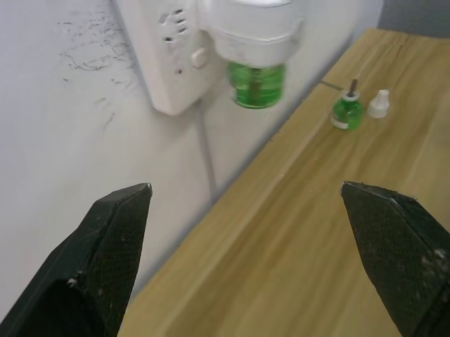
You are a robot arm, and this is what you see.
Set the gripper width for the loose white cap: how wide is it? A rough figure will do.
3 cm
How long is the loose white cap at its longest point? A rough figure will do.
4 cm
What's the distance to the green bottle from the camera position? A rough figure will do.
20 cm
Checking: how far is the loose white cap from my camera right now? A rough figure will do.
41 cm
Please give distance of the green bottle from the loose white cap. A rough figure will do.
29 cm
